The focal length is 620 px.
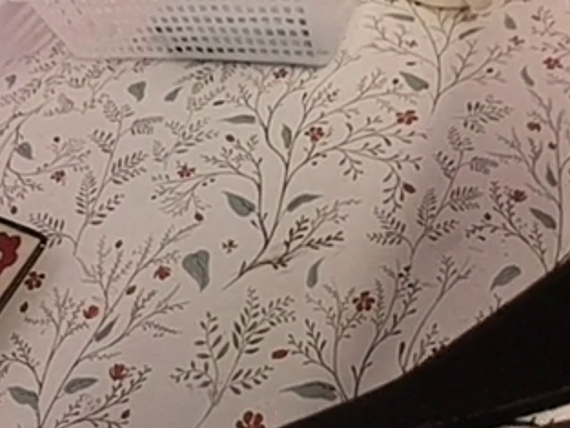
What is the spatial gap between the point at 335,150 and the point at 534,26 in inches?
10.54

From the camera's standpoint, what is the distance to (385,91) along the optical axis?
0.52 metres

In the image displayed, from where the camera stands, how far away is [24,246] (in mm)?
426

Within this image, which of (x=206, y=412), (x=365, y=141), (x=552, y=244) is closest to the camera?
(x=206, y=412)

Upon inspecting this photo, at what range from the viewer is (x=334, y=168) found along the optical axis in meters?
0.46

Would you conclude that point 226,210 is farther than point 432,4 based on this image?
No

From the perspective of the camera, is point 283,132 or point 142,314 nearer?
point 142,314

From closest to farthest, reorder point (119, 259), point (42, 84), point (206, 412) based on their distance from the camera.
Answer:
point (206, 412), point (119, 259), point (42, 84)

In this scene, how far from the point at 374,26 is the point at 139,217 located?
0.30 m

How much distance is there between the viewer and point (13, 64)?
2.087 feet

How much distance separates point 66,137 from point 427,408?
50.3 centimetres

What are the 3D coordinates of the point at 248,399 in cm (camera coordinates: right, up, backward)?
(-2.1, -10.7, -34.6)

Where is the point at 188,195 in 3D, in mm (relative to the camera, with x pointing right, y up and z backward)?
(-72, 14, -461)

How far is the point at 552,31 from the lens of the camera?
1.832ft

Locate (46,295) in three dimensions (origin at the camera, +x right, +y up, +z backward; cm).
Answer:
(-16.9, -5.6, -41.4)

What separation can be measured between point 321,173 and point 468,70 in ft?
0.59

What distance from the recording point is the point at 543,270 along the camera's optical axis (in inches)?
14.94

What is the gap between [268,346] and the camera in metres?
0.37

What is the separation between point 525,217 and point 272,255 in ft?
0.58

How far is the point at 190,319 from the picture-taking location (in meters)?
0.39

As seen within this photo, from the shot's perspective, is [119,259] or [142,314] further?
[119,259]

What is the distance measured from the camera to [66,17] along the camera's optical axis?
0.54 m

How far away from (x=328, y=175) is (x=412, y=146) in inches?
2.77
